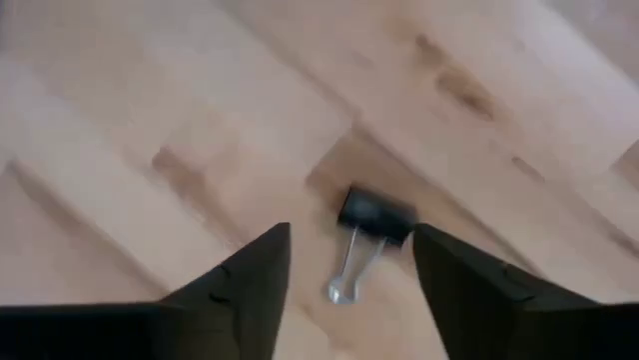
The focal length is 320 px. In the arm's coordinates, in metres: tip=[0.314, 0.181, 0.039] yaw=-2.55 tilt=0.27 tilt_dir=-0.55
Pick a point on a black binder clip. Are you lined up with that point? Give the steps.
Black binder clip: pixel (374, 217)
Spot straight below the gripper: (357, 210)
Offset right in the image ≈ 0.008 m
Offset up in the image ≈ -0.003 m
Image right, in the arm's axes = (cos(yaw), sin(yaw)) = (cos(-2.55), sin(-2.55)) = (-0.830, -0.558)
Image up, in the arm's axes = (-sin(yaw), cos(yaw)) = (0.558, -0.830)
Move = offset right · image right + offset up · image up = 0.008 · (-0.830, -0.558) + (-0.003) · (0.558, -0.830) = (-0.008, -0.002) m
Target = tip + move = (0.314, 0.181) + (-0.008, -0.002) = (0.306, 0.179) m
Distance to move = √((-0.008)² + (-0.002)²) = 0.008 m
Lined up (within 0.02 m)? 0.008 < 0.02, so yes
